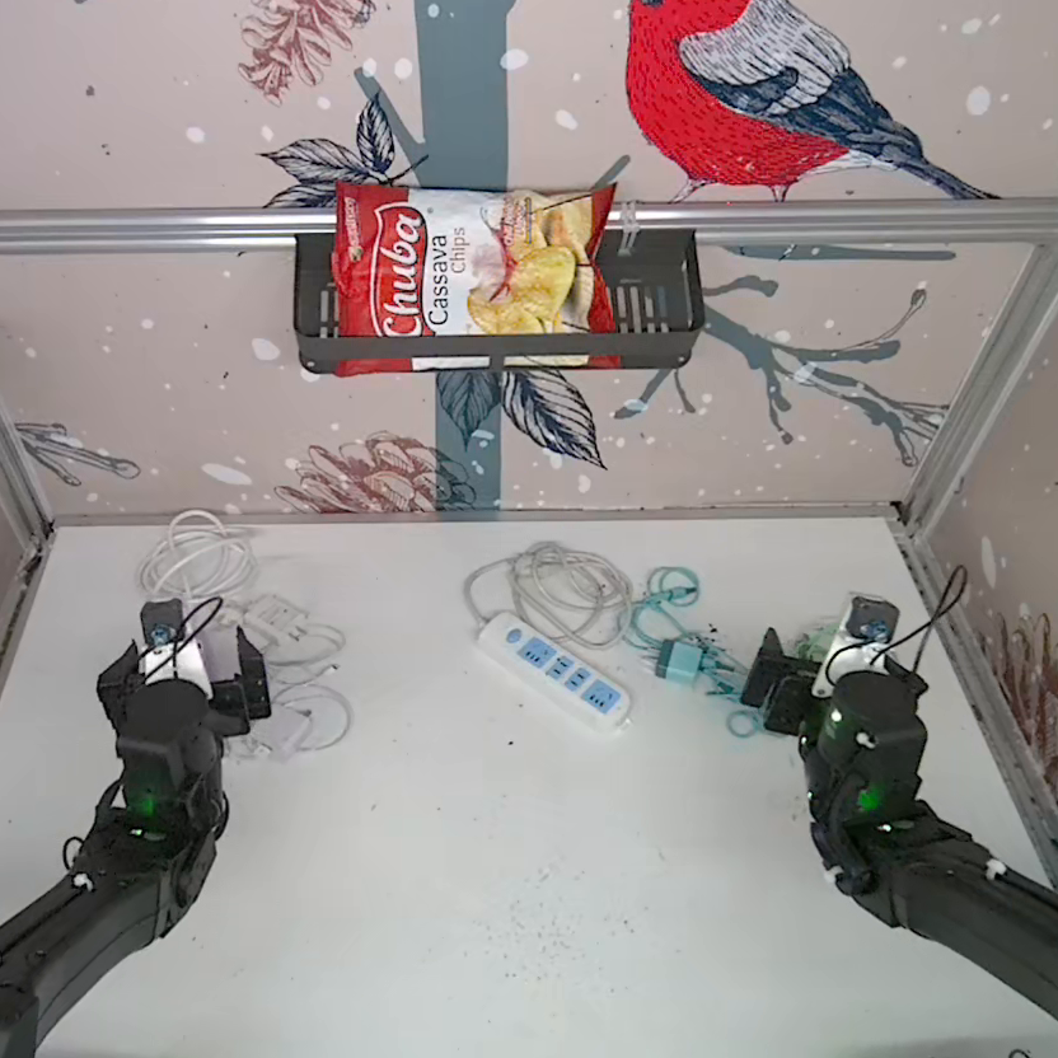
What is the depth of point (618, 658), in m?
1.096
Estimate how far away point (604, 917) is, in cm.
89.0
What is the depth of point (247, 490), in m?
1.264
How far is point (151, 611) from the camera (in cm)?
73.9
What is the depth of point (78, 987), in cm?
53.4
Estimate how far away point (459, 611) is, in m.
1.145
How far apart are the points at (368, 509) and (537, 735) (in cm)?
42.3
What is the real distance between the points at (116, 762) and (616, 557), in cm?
76.6
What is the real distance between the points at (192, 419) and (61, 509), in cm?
26.0
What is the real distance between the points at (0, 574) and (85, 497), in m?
0.149
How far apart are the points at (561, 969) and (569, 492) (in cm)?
64.4
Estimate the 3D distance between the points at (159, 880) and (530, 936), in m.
0.406
